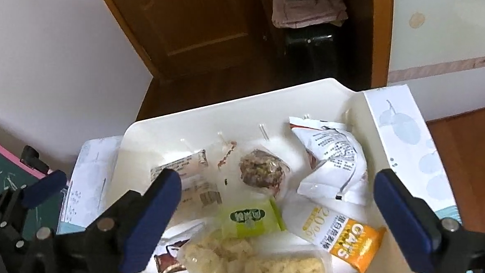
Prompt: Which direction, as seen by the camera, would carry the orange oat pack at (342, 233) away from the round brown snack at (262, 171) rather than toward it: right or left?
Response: right

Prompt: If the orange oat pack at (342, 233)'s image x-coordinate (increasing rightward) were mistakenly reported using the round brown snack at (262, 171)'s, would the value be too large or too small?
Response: too small

